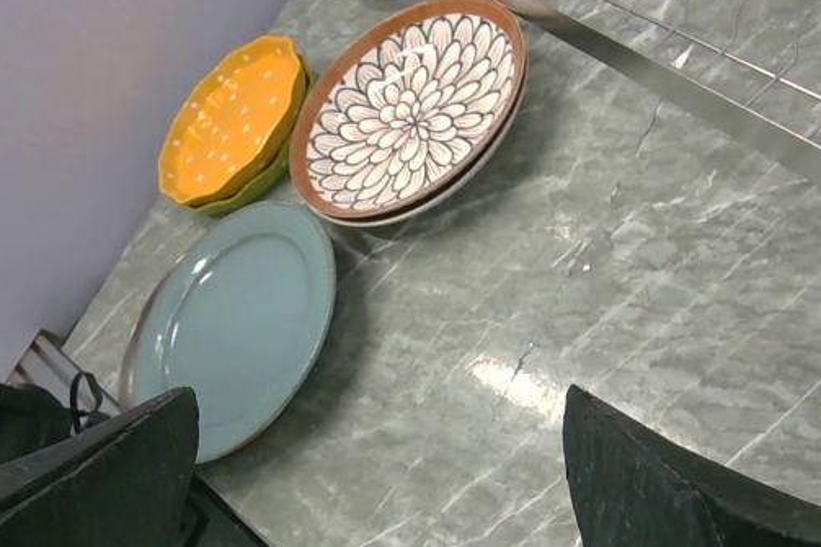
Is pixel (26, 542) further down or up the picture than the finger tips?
down
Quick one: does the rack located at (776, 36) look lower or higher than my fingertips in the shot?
higher
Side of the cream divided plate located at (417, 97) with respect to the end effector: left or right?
right
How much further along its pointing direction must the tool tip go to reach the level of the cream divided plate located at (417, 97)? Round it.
about 40 cm
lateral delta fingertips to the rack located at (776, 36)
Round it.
24 cm right
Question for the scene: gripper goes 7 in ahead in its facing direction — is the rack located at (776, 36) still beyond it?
yep
